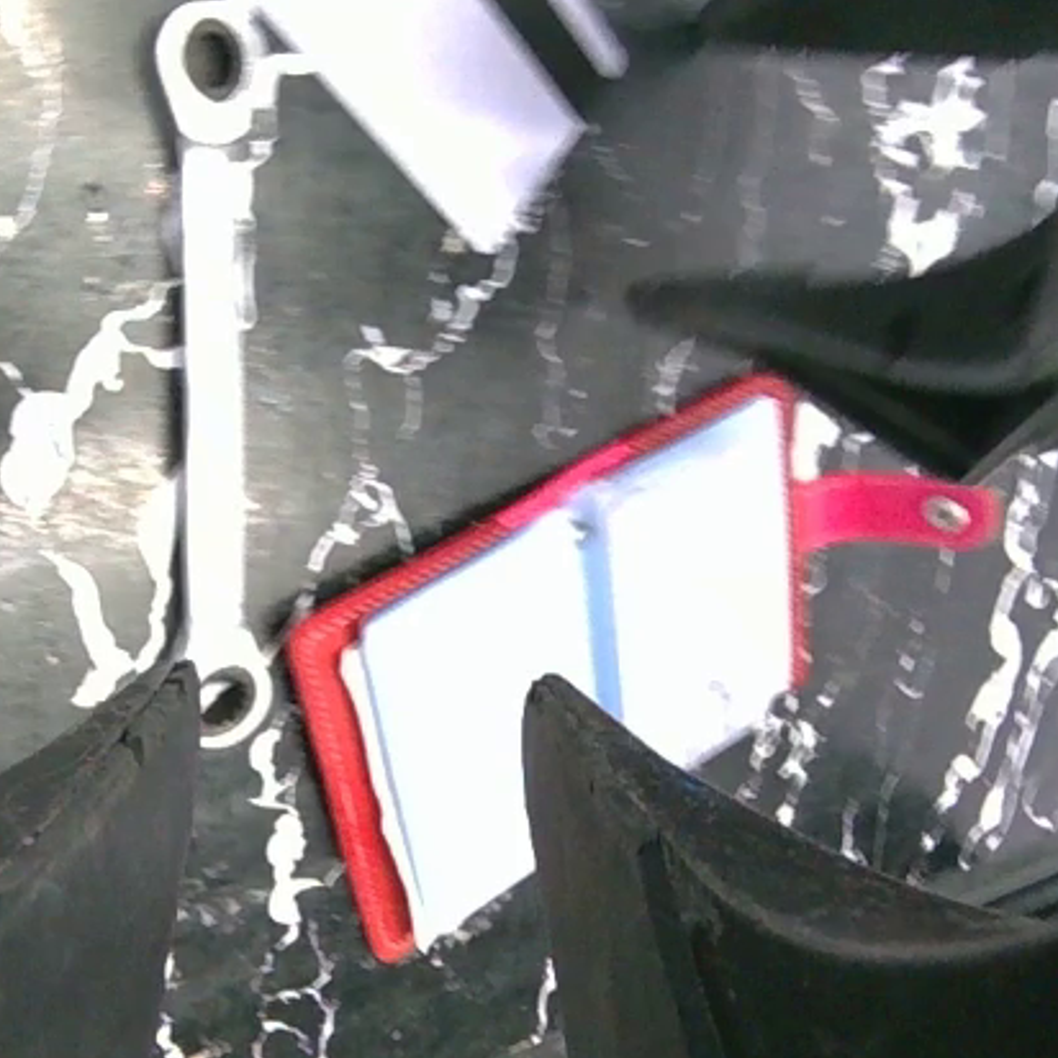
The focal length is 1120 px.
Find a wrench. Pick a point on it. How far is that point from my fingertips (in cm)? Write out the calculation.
Where the fingertips would meet: at (354, 689), depth ≈ 14.9 cm
Wrench: at (206, 52), depth ≈ 19.2 cm
Forward = object depth - fingertip depth = 19.2 - 14.9 = 4.3 cm
Right of the fingertips ≈ -2.6 cm
Down from the fingertips ≈ -10.5 cm
Straight-line distance = √(forward² + right² + down²) = √(4.3² + (-2.6)² + (-10.5)²) = 11.6 cm
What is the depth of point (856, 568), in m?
0.349
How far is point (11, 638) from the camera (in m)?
0.205
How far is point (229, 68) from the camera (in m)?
0.195
